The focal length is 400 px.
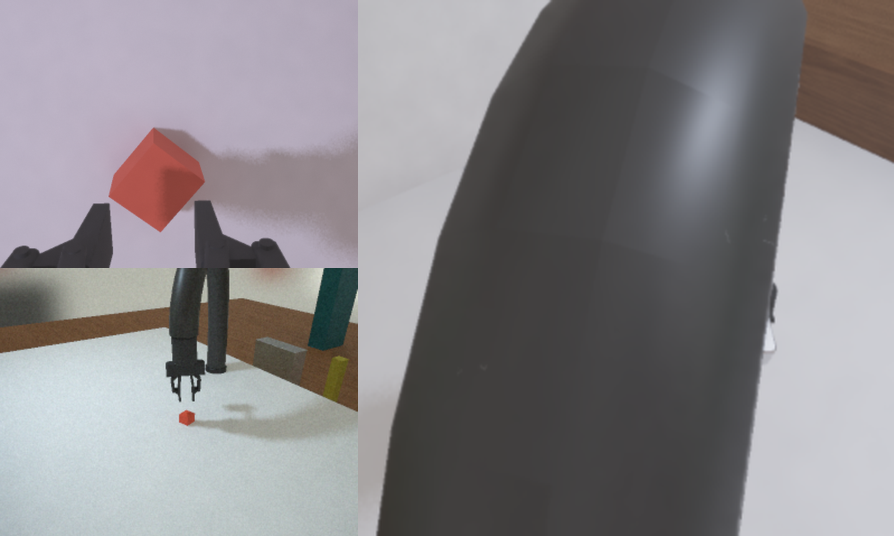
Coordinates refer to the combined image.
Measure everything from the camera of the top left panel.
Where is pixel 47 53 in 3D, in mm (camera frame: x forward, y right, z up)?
(204, -67, 41)

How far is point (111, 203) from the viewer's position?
23.1 centimetres

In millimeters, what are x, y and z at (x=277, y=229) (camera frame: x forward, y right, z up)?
(243, 60, -58)

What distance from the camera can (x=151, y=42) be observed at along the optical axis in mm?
206

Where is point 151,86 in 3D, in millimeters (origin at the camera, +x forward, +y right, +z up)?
(212, -15, 26)

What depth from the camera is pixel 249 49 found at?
8.26 inches

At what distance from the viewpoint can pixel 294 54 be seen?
0.696ft

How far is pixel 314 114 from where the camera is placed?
223mm

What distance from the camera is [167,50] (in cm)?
20.7

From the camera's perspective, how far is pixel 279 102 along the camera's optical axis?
220 mm

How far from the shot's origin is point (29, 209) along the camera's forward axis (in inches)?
8.99

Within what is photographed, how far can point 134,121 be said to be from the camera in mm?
217
